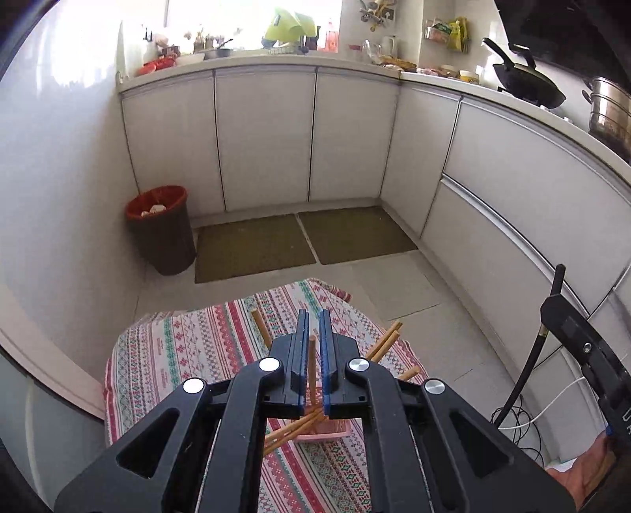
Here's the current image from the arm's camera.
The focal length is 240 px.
Is distance camera to the pink basket at column 316, row 436 smaller than 10 cm? -> Nope.
Is distance camera to the red liner at column 172, row 195 smaller than 66 cm? -> Nope.
Is distance camera to point column 490, row 309 smaller than 100 cm? -> Yep.
Is distance camera to point column 314, row 187 smaller than 150 cm? -> Yep.
Is distance camera to the patterned cloth at column 178, row 347 smaller than 17 cm? -> Nope.
Is distance camera to point column 238, row 324 smaller than 60 cm? -> Yep.
what depth is point column 326, row 440 at
Use centimeters. A rough figure will do. -> Approx. 31 cm.
